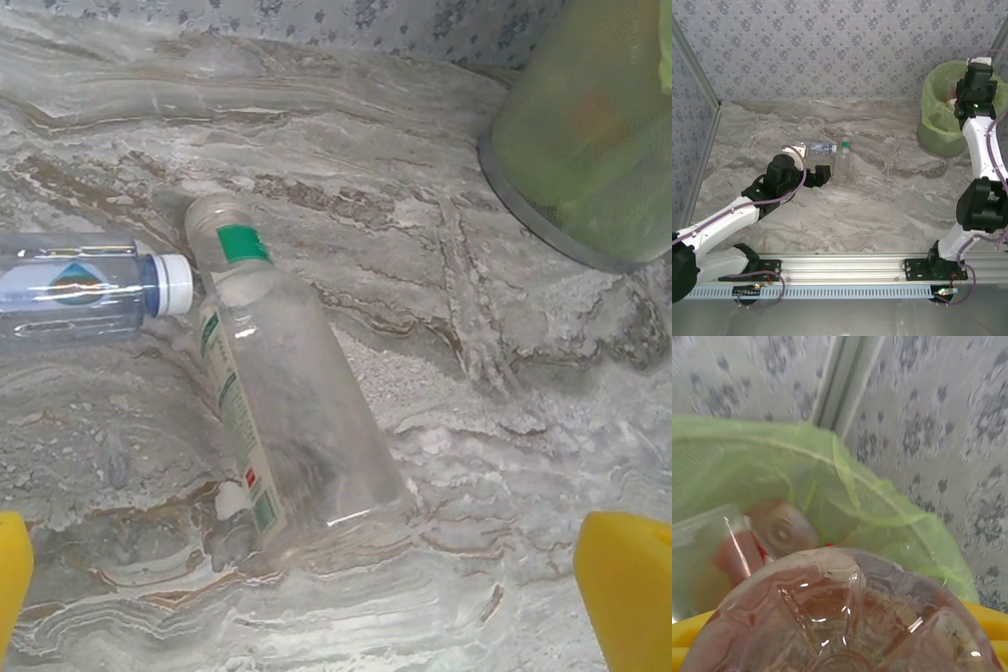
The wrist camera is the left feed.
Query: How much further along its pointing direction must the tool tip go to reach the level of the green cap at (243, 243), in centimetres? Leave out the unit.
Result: 22.5
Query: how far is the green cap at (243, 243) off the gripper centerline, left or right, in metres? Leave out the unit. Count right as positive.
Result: -0.031
